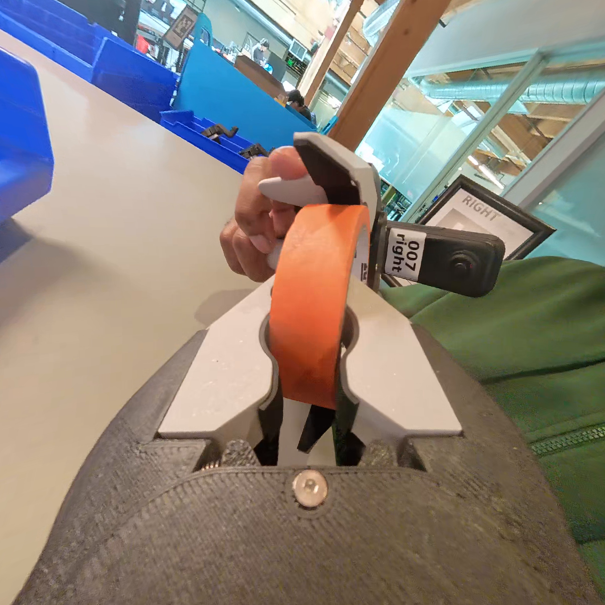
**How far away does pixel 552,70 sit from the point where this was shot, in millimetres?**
The estimated depth of pixel 552,70 from the camera is 2389 millimetres.

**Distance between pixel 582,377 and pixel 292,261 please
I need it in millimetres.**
distance from pixel 582,377 to pixel 292,261 is roughly 280 millimetres

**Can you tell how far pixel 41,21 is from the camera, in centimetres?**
In camera coordinates, pixel 41,21 has a depth of 56.3 centimetres.

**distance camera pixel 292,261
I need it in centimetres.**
Seen from the camera, pixel 292,261 lies at a depth of 9.9 centimetres.

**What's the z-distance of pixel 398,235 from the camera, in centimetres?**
The range from the camera to pixel 398,235 is 22.1 centimetres.

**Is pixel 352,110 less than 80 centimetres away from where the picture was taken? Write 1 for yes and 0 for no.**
0

